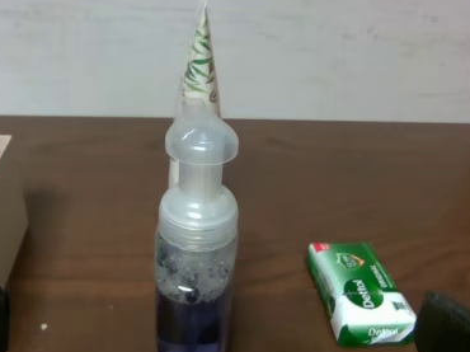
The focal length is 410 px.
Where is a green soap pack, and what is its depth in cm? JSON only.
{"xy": [371, 314], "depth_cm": 28.1}
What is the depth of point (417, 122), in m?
0.66
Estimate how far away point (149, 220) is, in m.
0.40
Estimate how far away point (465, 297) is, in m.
0.34
